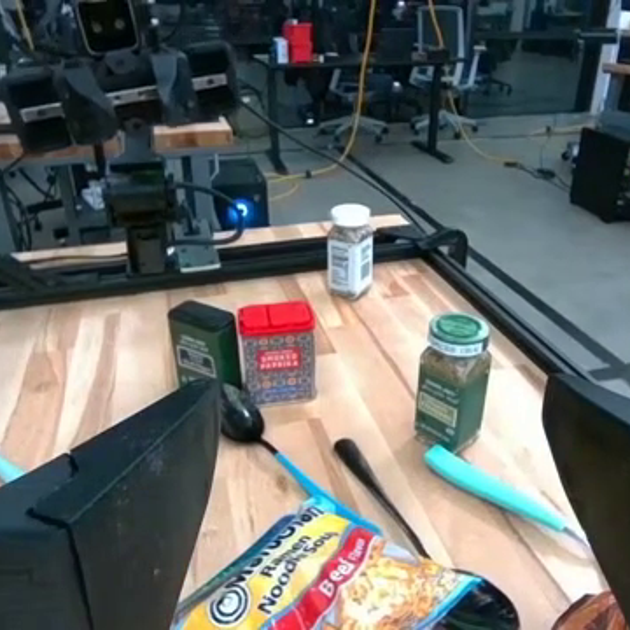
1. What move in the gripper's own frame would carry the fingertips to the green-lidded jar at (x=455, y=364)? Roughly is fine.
Right 7 cm, down 13 cm and forward 28 cm.
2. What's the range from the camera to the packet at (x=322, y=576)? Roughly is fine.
30 cm.
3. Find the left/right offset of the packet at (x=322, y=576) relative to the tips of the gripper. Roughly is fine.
Left 2 cm.
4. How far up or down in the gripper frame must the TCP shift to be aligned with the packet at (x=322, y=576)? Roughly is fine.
Down 18 cm.
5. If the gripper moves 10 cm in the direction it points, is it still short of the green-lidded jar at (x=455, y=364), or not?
Yes.
